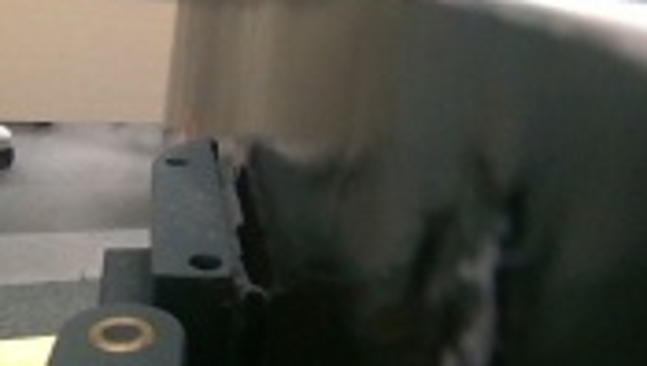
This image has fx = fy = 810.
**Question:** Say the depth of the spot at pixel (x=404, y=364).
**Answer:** About 2.6 inches.

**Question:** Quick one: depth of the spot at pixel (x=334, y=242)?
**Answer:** About 3.1 inches.

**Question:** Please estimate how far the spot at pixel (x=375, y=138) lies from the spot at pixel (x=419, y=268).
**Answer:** About 0.5 inches.

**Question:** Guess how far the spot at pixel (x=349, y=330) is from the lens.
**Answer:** About 3.0 inches.

